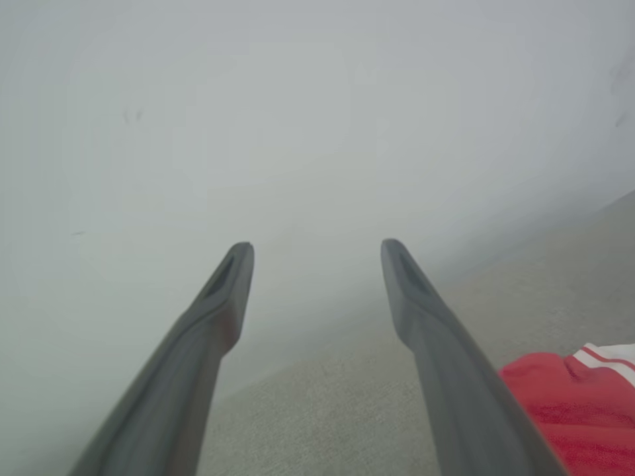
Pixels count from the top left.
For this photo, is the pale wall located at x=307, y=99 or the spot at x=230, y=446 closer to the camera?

spot at x=230, y=446

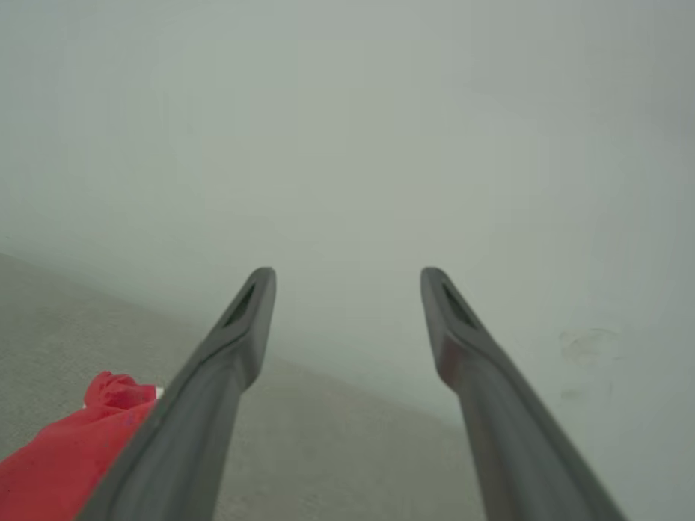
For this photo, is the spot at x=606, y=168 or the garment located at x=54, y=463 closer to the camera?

garment located at x=54, y=463

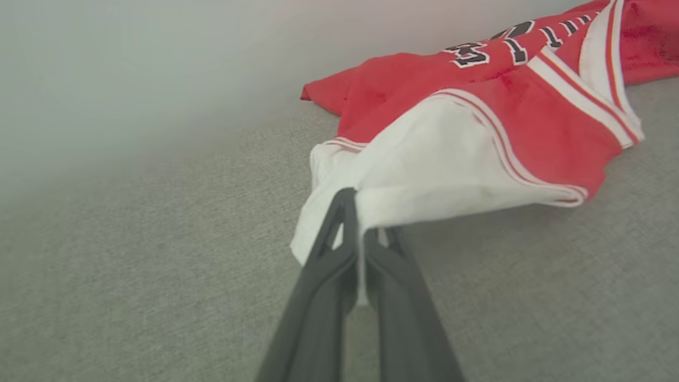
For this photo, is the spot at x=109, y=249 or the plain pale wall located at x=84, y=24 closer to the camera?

spot at x=109, y=249

